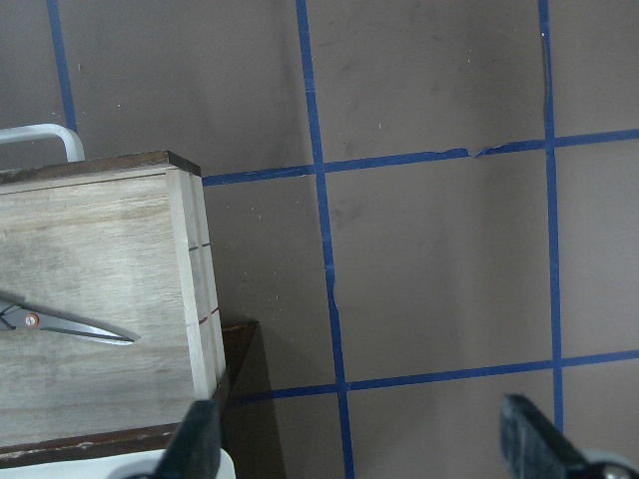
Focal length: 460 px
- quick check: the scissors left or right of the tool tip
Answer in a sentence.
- It's left for the scissors.
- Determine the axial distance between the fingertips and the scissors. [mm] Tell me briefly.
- Around 198 millimetres to go.
